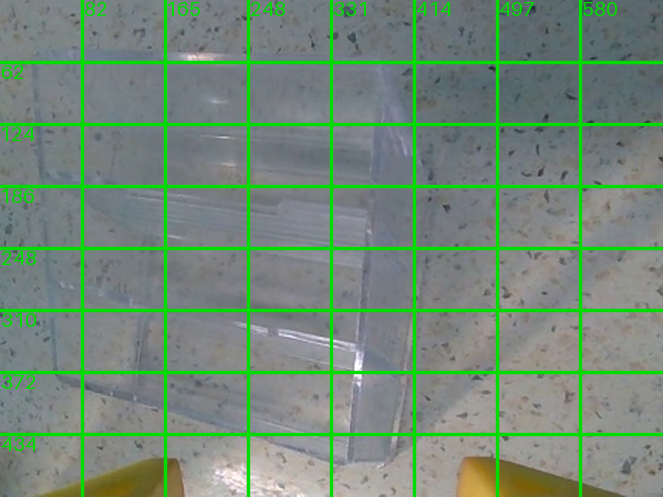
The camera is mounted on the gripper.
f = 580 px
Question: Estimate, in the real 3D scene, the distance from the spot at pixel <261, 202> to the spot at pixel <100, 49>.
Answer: 0.094 metres

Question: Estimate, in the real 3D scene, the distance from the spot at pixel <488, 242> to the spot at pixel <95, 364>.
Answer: 0.163 metres

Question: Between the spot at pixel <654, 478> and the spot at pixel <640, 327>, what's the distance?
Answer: 0.044 metres

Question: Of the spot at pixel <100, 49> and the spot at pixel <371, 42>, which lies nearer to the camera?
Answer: The spot at pixel <371, 42>

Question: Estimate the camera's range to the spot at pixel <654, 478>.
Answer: 0.167 metres

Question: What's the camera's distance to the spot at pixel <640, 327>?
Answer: 0.167 metres

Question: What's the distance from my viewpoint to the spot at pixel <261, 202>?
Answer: 0.206 metres

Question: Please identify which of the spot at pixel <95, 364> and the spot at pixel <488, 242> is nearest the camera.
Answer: The spot at pixel <488, 242>

